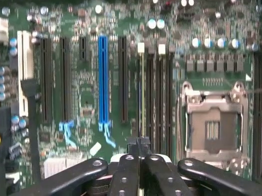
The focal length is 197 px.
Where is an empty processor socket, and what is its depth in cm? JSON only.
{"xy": [212, 128], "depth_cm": 20.8}
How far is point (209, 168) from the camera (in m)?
0.095
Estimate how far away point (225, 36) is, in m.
0.207
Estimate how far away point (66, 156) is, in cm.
21.4
